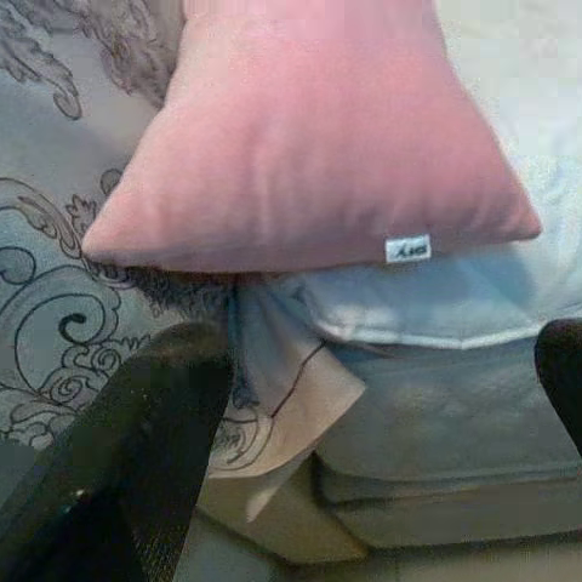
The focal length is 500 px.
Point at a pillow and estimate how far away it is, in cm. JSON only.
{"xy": [318, 136], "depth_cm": 29.9}
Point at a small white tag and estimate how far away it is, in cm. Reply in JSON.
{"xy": [410, 249], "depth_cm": 32.5}
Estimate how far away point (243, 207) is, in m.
0.300
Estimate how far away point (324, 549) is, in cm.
78.8
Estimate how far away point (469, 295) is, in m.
0.387
